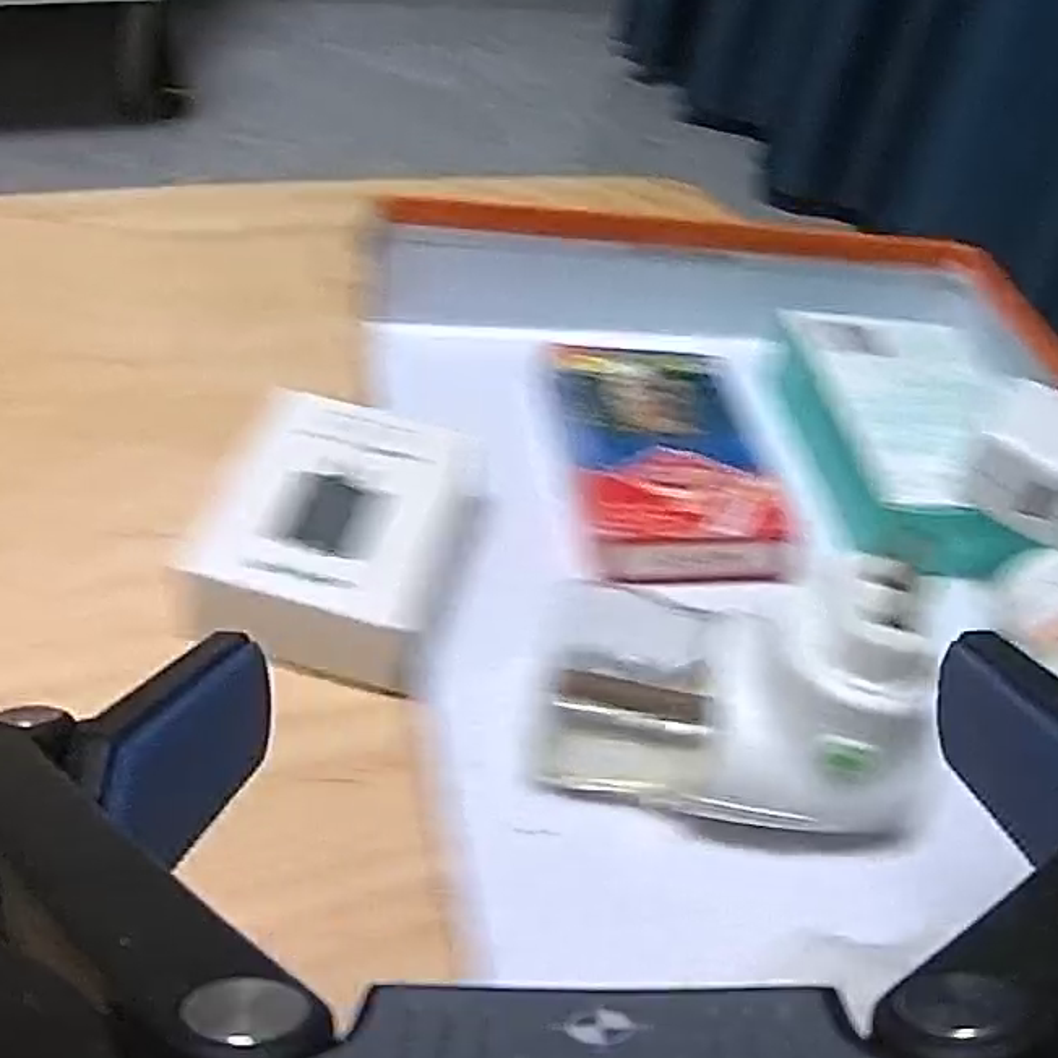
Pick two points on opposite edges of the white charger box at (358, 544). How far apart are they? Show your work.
Real span ≈ 6.0 cm
Edge pixels: (220, 493), (448, 577)
Span in pixels = √((448 - 220)² + (577 - 493)²) = 243 px
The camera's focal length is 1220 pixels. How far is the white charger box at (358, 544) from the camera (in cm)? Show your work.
Depth = focal length · real span / span in pixels = 1220 · 6.0 / 243 = 30.1 cm
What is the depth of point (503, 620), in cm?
31.0
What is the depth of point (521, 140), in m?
1.440
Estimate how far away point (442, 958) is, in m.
0.229
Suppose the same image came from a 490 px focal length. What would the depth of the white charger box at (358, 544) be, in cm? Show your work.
Depth = focal length · real span / span in pixels = 490 · 6.0 / 243 = 12.1 cm
